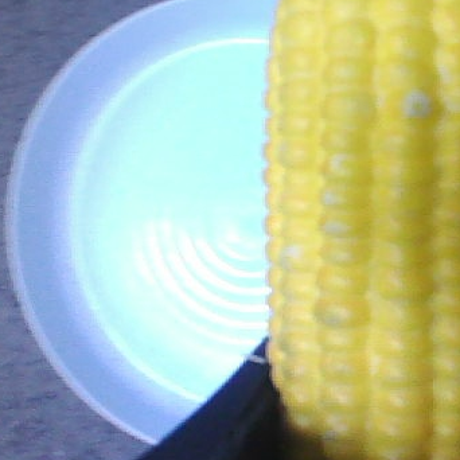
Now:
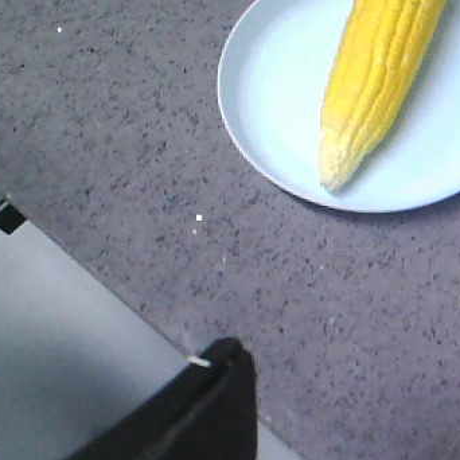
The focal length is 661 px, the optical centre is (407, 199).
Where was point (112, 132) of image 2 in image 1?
out of view
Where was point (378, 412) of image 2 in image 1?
out of view
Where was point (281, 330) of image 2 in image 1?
out of view
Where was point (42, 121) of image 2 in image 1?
out of view
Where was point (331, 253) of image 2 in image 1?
out of view
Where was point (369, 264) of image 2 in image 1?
out of view
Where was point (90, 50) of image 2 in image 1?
out of view
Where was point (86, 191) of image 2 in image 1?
out of view
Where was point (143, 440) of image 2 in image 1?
on the gripper
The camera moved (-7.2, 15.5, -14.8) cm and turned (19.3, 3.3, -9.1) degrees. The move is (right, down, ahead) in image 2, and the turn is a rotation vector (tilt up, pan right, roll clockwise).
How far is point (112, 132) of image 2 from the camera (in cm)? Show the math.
Same point in image 1: out of view, so can't triangulate
Depth ≈ 38.9 cm
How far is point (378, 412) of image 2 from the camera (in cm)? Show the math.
Same point in image 1: out of view, so can't triangulate
Depth ≈ 32.3 cm
